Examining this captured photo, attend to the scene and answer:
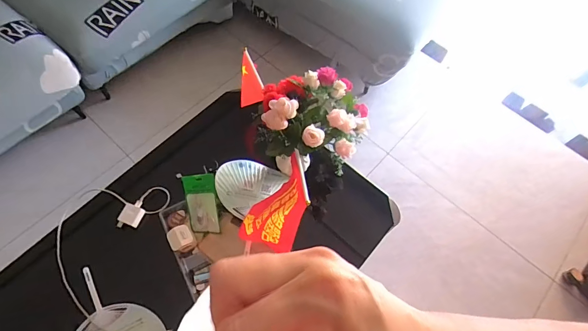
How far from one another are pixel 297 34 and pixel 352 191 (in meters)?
0.822

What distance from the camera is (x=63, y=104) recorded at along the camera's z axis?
4.345ft

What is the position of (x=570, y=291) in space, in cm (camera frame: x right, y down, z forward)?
(107.9, 49.3, 138.5)

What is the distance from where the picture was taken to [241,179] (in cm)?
98.0

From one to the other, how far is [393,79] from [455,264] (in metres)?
0.849

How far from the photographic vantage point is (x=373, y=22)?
138.3cm

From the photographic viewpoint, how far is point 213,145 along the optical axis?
6.658 ft

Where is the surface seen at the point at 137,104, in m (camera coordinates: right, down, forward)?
(-0.703, -0.273, 1.594)

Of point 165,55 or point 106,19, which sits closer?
point 106,19

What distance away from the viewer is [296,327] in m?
0.154

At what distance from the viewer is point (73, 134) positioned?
148.0 centimetres

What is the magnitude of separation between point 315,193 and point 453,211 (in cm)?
64.2

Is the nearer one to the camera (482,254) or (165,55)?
(482,254)

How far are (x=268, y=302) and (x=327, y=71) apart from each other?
0.721 metres

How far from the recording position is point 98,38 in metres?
1.240

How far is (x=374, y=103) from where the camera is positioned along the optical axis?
176.1 centimetres

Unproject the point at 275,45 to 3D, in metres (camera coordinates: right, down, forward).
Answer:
(-0.091, -0.576, 1.705)

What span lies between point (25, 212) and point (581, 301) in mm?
2186

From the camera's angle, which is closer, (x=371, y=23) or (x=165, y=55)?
(x=371, y=23)

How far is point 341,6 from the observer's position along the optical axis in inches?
56.53

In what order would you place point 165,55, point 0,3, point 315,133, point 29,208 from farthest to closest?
point 165,55, point 29,208, point 0,3, point 315,133

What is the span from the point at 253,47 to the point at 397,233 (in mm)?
1089

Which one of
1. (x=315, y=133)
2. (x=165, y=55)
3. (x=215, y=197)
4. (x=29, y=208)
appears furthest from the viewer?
(x=165, y=55)
